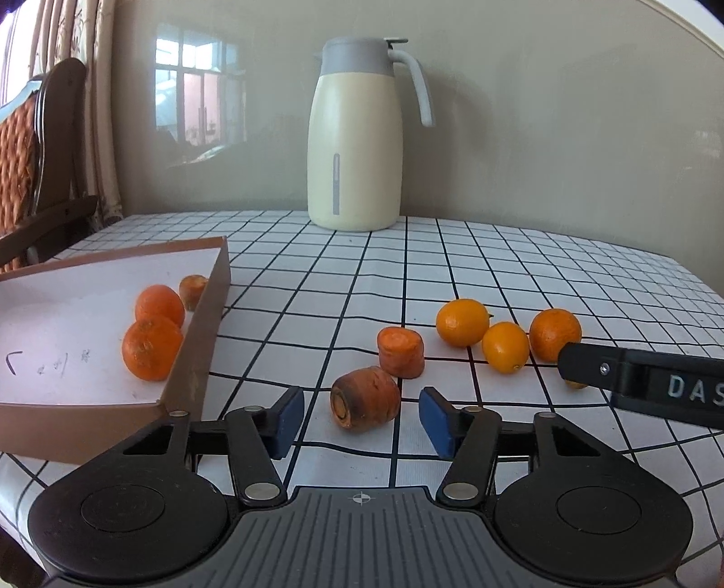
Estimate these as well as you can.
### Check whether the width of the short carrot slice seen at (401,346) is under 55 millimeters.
Yes.

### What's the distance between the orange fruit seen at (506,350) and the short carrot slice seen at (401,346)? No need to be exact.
About 66 millimeters.

